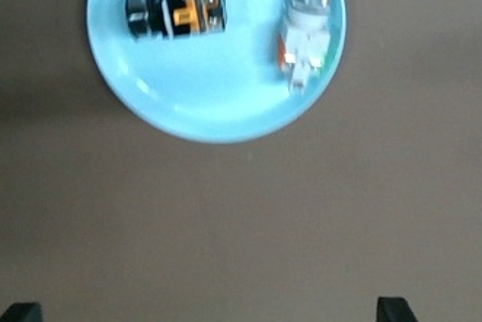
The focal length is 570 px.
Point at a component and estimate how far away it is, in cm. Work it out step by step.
Pixel: (191, 10)
Edge pixels: (127, 18), (223, 5)
Size in the image = √((223 - 127)² + (18 - 5)²) = 97 px
Actual size ≈ 6.7 cm
Depth = focal length · actual size / size in the image = 570 · 6.7 / 97 = 39.4 cm
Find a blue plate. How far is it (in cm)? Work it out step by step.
Pixel: (210, 88)
Edge pixels: (88, 17), (344, 17)
Size in the image = 344 - 88 = 256 px
Actual size ≈ 18.4 cm
Depth = focal length · actual size / size in the image = 570 · 18.4 / 256 = 41.0 cm
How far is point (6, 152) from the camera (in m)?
0.464
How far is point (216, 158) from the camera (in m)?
0.469
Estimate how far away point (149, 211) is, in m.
0.491
